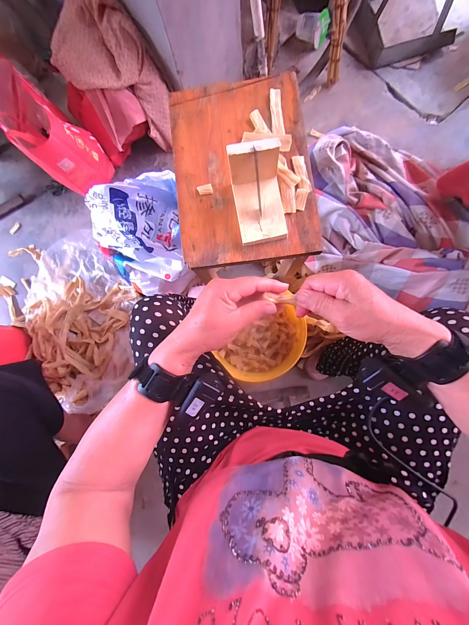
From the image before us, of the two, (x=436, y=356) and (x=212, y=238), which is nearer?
(x=436, y=356)

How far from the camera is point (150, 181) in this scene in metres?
0.639

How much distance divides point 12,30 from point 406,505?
1.569 m

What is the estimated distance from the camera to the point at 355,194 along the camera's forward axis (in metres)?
0.653

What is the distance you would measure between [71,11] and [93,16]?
5.2 cm

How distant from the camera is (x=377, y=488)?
27.2cm

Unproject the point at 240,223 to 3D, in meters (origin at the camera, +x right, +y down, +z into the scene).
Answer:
(0.011, -0.148, 0.393)

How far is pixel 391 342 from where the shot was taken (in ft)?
0.768

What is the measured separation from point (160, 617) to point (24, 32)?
1527mm

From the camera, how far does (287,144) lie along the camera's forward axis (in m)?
0.402

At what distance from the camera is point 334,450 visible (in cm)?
33.8

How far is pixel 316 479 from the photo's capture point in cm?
24.8

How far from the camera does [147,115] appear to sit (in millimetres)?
737

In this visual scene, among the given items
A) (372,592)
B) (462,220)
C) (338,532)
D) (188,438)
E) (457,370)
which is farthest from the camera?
(462,220)

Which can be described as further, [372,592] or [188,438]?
[188,438]

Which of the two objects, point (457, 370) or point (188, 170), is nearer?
point (457, 370)

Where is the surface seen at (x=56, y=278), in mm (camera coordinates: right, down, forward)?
(-593, -112, 789)

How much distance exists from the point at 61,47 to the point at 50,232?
0.524 meters

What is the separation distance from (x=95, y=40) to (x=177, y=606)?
1.059 meters

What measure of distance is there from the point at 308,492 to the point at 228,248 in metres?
0.344

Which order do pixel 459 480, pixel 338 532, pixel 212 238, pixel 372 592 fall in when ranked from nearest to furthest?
pixel 372 592 < pixel 338 532 < pixel 212 238 < pixel 459 480

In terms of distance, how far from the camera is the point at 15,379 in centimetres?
55.6

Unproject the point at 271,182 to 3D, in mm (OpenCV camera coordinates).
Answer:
(61, -216, 394)
